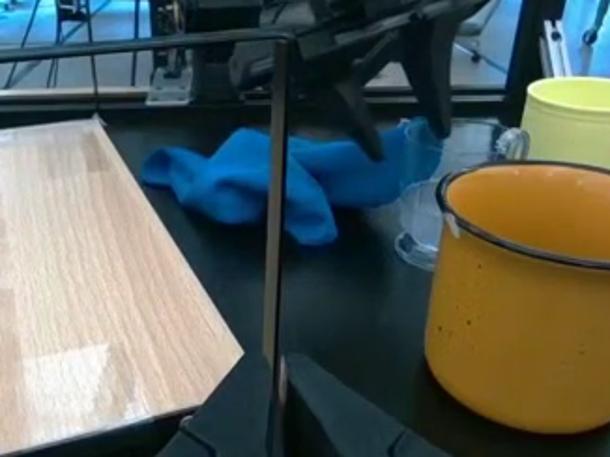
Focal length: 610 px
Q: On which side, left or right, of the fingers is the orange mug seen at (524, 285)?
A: The answer is right.
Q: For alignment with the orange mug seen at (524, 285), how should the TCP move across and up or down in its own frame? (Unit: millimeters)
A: Shift 115 millimeters to the right and 32 millimeters down.
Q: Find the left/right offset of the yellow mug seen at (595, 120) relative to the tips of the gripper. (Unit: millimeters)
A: Maybe 247 millimeters to the right.
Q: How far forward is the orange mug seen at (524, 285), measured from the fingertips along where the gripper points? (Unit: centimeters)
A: About 13.6 centimeters, forward only.
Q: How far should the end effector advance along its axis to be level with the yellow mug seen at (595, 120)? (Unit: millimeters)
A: About 330 millimeters along the axis.
